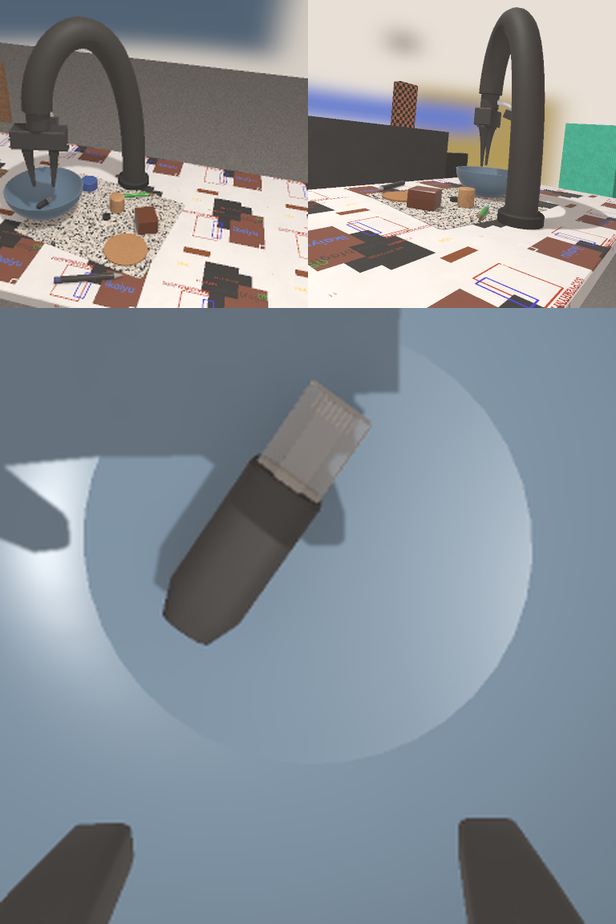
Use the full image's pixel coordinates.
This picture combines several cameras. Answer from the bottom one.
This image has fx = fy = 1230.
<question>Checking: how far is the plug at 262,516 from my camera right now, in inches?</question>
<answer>7.7 in</answer>
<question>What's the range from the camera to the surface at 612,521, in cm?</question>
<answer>20.2 cm</answer>
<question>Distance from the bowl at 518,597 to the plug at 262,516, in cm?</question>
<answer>4.8 cm</answer>
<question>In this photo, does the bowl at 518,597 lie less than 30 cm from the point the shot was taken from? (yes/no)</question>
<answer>yes</answer>
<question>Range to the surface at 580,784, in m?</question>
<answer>0.209 m</answer>
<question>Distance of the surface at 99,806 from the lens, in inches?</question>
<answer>8.6 in</answer>
